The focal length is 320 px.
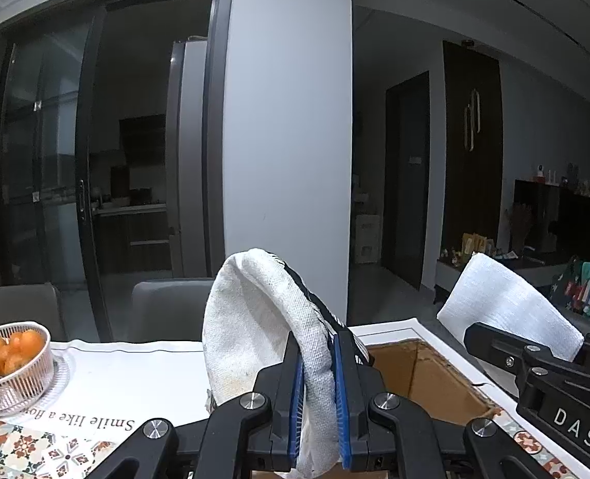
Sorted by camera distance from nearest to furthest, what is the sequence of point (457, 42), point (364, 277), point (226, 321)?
point (226, 321)
point (457, 42)
point (364, 277)

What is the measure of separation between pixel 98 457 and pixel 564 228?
386.0 centimetres

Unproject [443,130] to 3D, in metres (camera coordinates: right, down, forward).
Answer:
(1.192, -0.916, 2.288)

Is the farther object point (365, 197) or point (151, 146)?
point (365, 197)

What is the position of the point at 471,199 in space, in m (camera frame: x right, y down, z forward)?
(1.477, -0.356, 2.366)

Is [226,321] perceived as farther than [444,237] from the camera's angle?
No

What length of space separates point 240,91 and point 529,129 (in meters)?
2.76

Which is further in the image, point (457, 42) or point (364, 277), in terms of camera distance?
point (364, 277)

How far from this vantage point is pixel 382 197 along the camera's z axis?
3.54 m

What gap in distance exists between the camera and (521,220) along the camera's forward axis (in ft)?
7.20

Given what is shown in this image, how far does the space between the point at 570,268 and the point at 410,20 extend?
6.632 ft

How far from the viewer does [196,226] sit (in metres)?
1.48

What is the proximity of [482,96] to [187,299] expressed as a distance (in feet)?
9.11

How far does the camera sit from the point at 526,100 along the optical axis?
2.28 m

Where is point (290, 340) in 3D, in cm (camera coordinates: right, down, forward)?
(-0.2, 3.7, 11.1)

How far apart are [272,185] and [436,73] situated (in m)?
1.98

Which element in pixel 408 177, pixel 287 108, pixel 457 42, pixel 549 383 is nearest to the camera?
pixel 549 383

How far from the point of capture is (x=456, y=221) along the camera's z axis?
2383 millimetres

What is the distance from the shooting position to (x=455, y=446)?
5.8 cm

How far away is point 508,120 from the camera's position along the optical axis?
2.29m

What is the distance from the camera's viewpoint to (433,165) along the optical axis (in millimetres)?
2483

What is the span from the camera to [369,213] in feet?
12.19

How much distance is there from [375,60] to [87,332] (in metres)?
3.52
